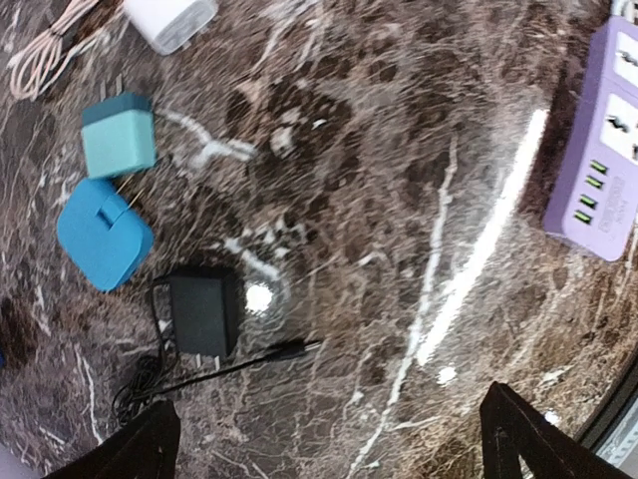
**Bucketing x into two bins where bin 0 is the right half, which does the teal plug fall in, column 0 or column 1?**
Column 1.

**Hand placement for shoving the blue plug adapter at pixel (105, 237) toward the gripper: left or right side of it, from the camera's view?**
Left.

